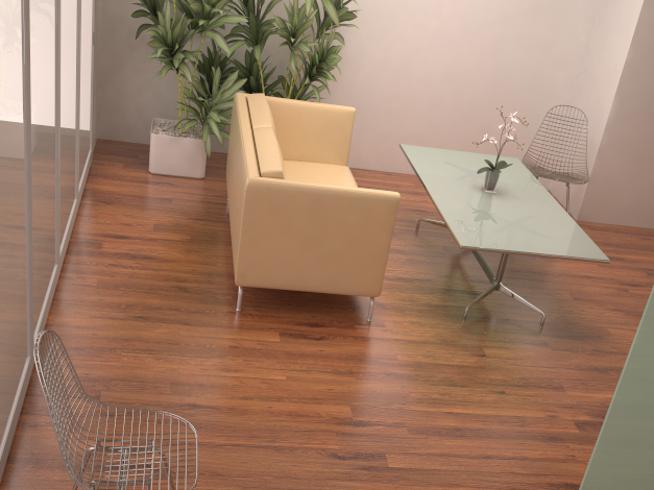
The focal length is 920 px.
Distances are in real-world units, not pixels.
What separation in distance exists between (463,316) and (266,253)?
1.35 meters

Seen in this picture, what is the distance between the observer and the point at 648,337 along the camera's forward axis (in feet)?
10.8

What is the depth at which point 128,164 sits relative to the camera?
7333mm

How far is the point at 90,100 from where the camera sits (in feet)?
22.5

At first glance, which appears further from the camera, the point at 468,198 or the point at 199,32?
the point at 199,32

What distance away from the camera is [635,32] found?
721cm

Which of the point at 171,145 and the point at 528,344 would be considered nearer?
the point at 528,344

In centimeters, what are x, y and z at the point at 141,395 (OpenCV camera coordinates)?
(-89, 72, 440)

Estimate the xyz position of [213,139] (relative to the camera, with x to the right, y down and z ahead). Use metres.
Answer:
(-0.94, -0.87, 7.89)

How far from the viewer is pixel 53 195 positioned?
196 inches

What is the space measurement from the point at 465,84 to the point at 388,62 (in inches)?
27.4

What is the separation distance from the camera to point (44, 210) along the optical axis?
183 inches

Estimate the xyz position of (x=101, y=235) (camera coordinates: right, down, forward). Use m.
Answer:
(-1.45, -0.06, 6.04)

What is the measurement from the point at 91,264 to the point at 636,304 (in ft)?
12.0

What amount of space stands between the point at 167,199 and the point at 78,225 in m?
0.83

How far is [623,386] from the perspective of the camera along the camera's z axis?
132 inches

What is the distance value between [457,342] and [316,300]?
896 millimetres

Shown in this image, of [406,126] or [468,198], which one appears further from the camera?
[406,126]

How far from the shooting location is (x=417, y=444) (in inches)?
172

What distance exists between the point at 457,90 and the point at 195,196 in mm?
2498

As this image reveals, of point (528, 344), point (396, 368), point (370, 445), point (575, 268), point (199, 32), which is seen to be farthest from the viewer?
point (199, 32)

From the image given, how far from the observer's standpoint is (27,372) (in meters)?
4.27

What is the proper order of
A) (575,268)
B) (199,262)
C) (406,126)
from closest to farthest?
(199,262) → (575,268) → (406,126)
